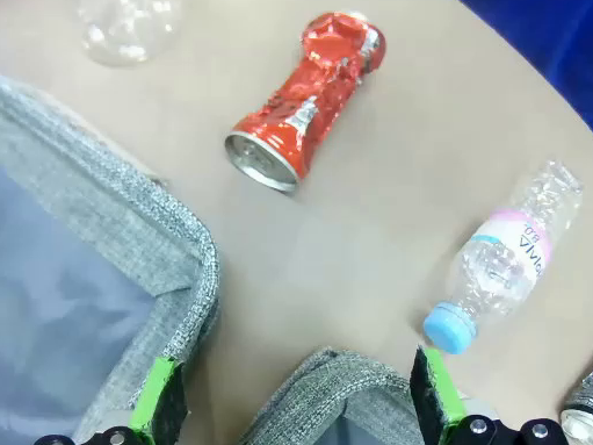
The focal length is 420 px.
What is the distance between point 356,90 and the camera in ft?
0.971

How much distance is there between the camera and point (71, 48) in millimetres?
267

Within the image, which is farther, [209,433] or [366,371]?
[209,433]

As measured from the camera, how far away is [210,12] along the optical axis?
0.289m

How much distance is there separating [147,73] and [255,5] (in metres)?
0.099

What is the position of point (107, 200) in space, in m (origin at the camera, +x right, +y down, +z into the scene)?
(-0.109, -0.014, 0.227)

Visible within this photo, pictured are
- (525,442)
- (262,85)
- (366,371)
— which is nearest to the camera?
(525,442)

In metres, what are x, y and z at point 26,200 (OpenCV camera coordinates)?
(-0.177, -0.017, 0.238)

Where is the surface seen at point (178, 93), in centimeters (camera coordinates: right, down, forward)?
(-8.0, -8.9, 27.3)

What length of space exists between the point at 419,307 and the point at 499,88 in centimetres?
20.1

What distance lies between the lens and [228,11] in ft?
0.955

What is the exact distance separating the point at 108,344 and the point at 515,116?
0.354 metres

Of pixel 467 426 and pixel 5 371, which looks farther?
pixel 5 371

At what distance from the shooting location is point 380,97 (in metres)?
0.298

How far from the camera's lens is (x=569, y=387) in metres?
0.285

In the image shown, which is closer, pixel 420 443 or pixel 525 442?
pixel 525 442

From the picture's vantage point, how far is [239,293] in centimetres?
25.6

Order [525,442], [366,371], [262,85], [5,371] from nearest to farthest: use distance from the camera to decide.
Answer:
1. [525,442]
2. [366,371]
3. [5,371]
4. [262,85]

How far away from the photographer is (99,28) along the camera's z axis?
0.273 m

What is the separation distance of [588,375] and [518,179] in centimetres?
17.7

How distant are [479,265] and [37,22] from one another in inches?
14.61

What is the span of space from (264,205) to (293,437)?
14.7cm

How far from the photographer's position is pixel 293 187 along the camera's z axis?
0.885ft
